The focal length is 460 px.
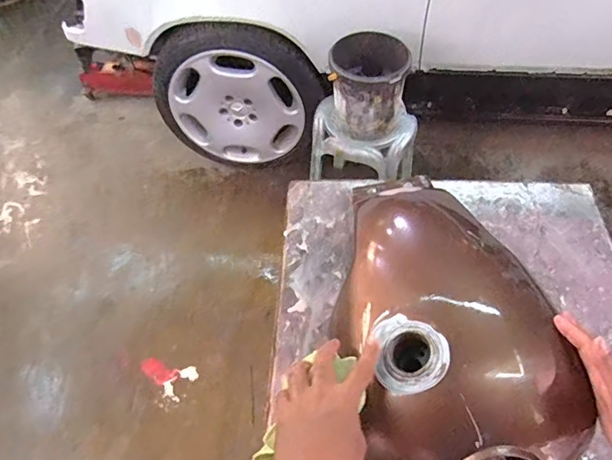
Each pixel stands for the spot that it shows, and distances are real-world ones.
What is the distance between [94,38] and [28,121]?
2.388 feet

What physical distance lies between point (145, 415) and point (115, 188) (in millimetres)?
907

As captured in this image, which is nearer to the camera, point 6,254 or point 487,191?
point 487,191

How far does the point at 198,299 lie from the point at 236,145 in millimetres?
582

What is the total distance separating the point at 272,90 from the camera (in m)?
1.57

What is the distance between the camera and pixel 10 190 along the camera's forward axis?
1874 millimetres

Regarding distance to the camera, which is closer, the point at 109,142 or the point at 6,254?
the point at 6,254

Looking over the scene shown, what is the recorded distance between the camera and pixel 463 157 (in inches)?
74.05

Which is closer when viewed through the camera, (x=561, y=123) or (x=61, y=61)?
(x=561, y=123)

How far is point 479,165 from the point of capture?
1.87 meters

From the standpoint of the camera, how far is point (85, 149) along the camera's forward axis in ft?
6.51

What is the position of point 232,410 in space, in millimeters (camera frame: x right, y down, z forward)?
(-220, 543, 1417)

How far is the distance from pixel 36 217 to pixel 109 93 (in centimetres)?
64.3

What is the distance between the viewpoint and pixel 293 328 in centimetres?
75.2

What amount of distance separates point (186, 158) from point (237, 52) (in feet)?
1.86

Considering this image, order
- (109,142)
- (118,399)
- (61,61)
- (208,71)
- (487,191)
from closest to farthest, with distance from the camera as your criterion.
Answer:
(487,191) < (118,399) < (208,71) < (109,142) < (61,61)

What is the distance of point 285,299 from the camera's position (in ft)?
2.56

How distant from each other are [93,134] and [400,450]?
75.67 inches

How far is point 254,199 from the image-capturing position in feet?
6.11

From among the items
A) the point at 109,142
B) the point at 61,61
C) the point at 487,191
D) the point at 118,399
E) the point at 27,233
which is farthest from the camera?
the point at 61,61

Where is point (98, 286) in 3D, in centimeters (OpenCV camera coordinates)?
(-70.4, 19.1, 163.1)

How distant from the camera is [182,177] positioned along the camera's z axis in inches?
74.09

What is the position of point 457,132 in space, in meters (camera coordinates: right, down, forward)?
(0.614, -0.395, 1.820)
